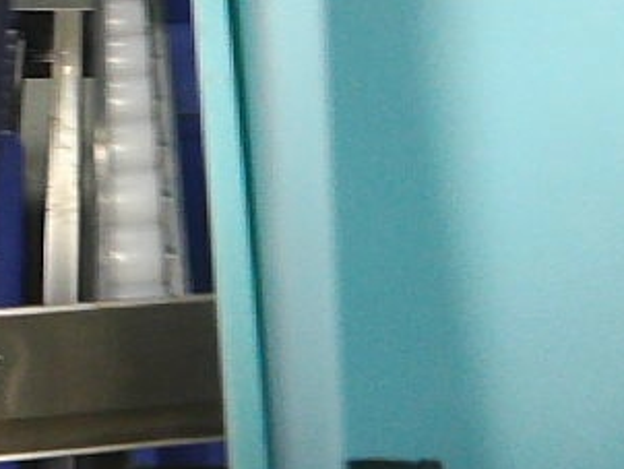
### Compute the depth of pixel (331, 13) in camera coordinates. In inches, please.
7.7

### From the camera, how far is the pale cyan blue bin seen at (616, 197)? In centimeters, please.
20.1

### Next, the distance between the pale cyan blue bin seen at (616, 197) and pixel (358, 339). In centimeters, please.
5.7

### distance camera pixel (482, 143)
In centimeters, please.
19.9

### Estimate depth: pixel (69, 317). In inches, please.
15.1

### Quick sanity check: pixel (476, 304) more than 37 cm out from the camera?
No.

